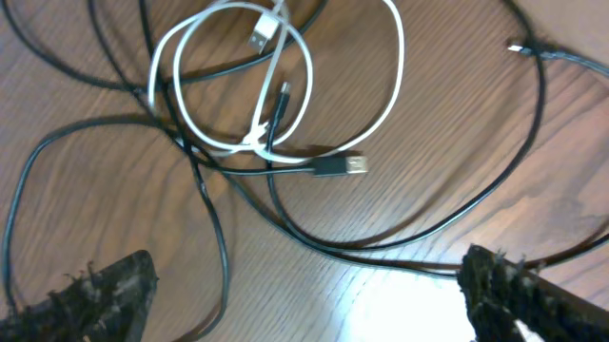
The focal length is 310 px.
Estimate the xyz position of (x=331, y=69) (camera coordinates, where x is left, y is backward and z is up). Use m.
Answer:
(-0.022, -0.228, 0.074)

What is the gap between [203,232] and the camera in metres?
0.249

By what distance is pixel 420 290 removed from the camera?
9.48 inches

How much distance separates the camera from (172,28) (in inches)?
9.01

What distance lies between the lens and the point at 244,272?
0.251m

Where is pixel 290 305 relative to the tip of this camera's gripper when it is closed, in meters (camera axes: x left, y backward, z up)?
(0.009, -0.156, -0.076)

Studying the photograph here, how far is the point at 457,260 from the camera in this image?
236 millimetres

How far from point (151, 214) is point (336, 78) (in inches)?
7.17

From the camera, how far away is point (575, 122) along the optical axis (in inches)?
8.65

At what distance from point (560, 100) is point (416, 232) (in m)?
0.139

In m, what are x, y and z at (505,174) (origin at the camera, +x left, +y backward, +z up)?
(-0.150, -0.225, -0.003)

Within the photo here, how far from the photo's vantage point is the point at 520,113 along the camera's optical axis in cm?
22.2

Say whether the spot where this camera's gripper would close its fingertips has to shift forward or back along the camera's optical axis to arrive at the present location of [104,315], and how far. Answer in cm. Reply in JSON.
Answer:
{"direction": "back", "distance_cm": 2.3}

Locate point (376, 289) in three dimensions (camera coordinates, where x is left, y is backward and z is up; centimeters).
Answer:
(-5.9, -24.3, -9.5)

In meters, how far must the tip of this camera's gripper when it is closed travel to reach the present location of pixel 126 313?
0.049

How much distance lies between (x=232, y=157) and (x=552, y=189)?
0.789 ft

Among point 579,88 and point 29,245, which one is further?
point 29,245

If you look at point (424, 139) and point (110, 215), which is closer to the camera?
point (424, 139)

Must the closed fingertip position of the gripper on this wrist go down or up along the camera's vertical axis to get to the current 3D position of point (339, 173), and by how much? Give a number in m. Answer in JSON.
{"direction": "up", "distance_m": 0.032}

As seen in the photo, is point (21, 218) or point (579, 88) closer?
point (579, 88)

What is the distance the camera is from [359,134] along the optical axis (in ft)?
0.759

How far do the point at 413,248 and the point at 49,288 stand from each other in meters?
0.309

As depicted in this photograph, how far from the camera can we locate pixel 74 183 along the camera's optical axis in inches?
9.96

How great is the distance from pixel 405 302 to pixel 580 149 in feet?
0.560

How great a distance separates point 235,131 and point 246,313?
150 millimetres
